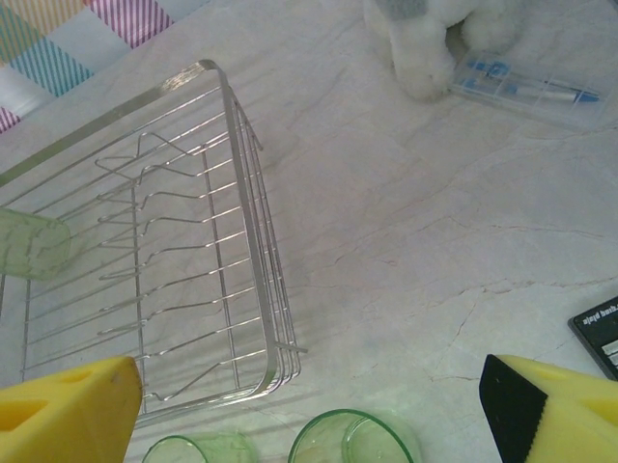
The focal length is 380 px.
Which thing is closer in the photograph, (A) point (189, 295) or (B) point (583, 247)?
(B) point (583, 247)

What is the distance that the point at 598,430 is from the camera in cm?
5.9

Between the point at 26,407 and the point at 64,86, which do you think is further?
the point at 64,86

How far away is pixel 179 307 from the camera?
423 mm

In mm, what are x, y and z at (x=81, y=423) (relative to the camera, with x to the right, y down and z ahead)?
(-42, 36, 71)

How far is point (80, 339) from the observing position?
18.43 inches

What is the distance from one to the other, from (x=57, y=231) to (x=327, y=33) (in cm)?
44.5

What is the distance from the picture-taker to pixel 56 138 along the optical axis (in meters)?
0.621

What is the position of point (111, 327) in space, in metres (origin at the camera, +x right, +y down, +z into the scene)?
(-0.233, 0.114, 0.455)

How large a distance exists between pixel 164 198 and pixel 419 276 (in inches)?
12.91

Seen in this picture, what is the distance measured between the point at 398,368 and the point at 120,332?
1.066 ft

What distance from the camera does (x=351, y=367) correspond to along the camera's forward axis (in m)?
0.332

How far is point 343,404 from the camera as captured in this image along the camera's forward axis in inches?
12.83

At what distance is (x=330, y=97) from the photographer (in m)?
0.427

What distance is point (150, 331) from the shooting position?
430 millimetres

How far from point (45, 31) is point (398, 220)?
1.979 ft

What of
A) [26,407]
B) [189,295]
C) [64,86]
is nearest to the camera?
[26,407]
